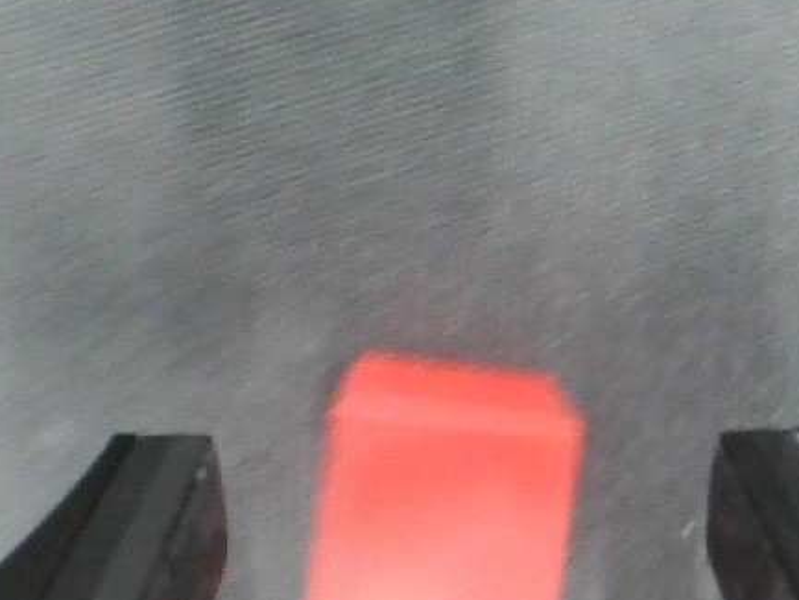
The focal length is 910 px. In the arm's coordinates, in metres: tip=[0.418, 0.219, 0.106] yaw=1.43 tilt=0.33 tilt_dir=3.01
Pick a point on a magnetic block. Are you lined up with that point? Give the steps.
Magnetic block: at (447, 493)
Where the gripper would land: (456, 448)
Gap right in the picture ≈ -0.002 m
Gap up in the picture ≈ -0.006 m
Picture right, in the arm's axes = (cos(yaw), sin(yaw)) = (cos(1.43), sin(1.43)) = (0.140, 0.990)
Picture up, in the arm's axes = (-sin(yaw), cos(yaw)) = (-0.990, 0.140)
Move = gap right × picture right + gap up × picture up = -0.002 × (0.140, 0.990) + (-0.006) × (-0.990, 0.140) = (0.006, -0.003) m
Target = tip + move = (0.418, 0.219) + (0.006, -0.003) = (0.424, 0.216) m
Distance to move = √(0.006² + (-0.003)²) = 0.007 m
Lined up (within 0.02 m)? 0.007 < 0.02, so yes
